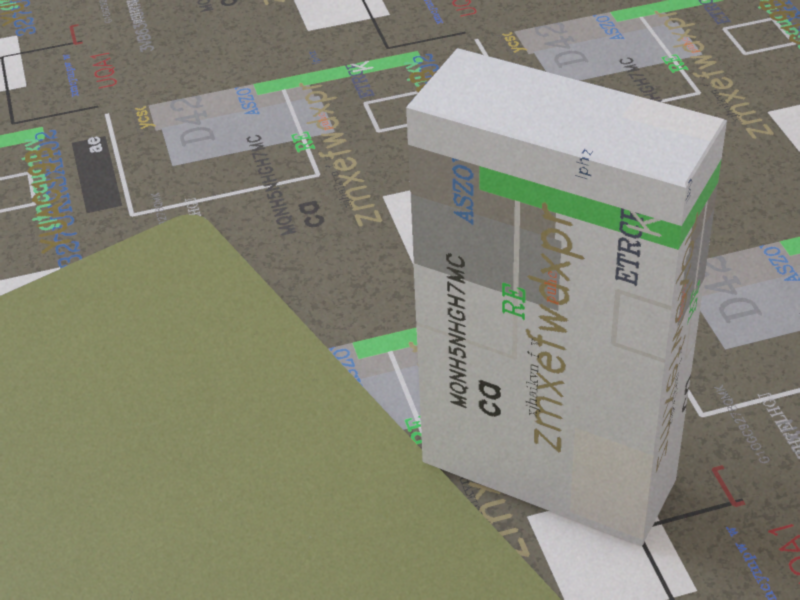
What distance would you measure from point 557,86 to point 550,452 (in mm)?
145

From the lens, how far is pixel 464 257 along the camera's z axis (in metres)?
0.493

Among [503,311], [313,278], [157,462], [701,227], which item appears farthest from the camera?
[313,278]

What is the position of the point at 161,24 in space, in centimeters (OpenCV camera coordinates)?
(-13.5, -15.6, 82.4)

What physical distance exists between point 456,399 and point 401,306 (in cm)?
11.3

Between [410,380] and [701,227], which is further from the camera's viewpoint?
[410,380]

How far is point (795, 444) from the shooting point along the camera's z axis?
584 mm

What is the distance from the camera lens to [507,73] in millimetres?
471

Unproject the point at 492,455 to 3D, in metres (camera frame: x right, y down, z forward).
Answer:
(0.035, 0.059, 0.557)

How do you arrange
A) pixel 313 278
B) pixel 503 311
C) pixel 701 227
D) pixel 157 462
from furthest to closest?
pixel 313 278
pixel 157 462
pixel 503 311
pixel 701 227

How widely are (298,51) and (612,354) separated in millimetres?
370

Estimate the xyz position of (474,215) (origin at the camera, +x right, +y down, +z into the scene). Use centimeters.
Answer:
(2.4, -2.8, 47.8)

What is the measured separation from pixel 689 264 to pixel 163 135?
1.190 ft

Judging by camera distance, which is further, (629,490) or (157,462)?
(157,462)

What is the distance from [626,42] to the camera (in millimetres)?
793

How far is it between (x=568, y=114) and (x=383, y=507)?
18.8 centimetres

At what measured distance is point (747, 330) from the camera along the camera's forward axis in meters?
0.631

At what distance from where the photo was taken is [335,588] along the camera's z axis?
1.774 feet

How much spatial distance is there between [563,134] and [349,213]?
0.862 ft

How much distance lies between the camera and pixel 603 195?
1.459 feet

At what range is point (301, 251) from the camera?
0.680 metres

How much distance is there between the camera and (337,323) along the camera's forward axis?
64.5 cm

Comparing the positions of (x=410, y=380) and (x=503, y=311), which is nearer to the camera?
(x=503, y=311)
